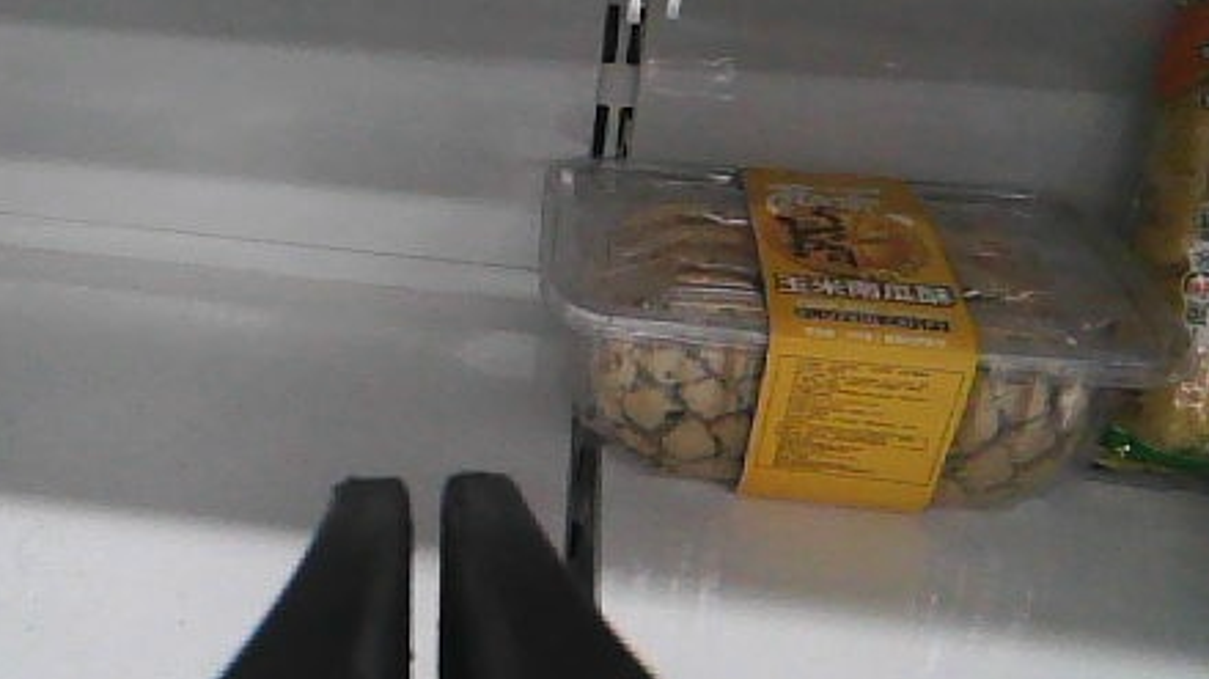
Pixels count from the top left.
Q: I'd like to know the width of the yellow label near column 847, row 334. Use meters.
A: 0.073 meters
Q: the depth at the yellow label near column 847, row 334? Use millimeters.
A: 500 millimeters
